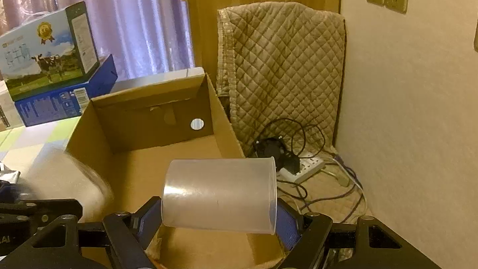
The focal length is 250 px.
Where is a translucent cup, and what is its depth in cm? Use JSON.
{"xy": [220, 195], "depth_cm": 12.8}
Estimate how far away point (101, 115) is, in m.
0.404
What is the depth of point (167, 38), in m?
1.422
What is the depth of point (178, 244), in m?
0.306
